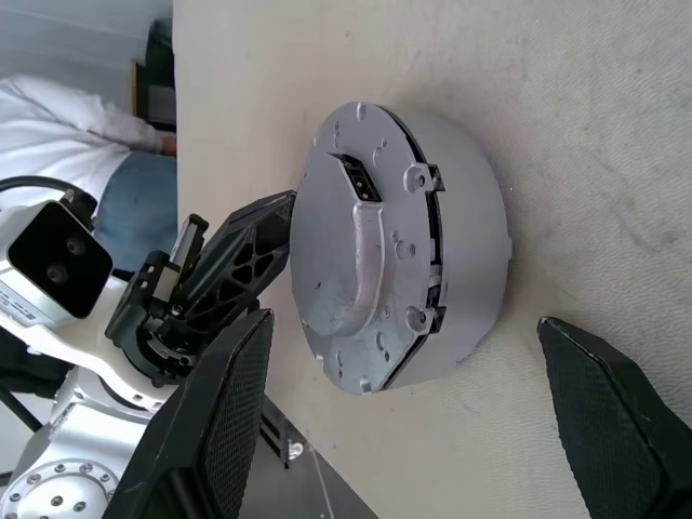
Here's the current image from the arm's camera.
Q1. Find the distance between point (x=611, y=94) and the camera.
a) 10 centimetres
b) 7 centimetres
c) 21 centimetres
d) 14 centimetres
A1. a)

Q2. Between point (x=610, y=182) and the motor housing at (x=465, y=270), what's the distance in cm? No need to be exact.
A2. 4 centimetres.

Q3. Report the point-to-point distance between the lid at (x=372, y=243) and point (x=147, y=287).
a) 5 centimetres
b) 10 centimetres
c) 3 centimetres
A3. b)

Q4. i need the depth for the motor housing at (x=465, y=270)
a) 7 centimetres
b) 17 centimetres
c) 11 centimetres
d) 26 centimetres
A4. c)

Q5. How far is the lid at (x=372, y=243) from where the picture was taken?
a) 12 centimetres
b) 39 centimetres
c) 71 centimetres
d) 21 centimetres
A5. a)

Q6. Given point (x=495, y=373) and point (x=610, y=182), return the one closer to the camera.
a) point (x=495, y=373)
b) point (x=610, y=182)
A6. b)

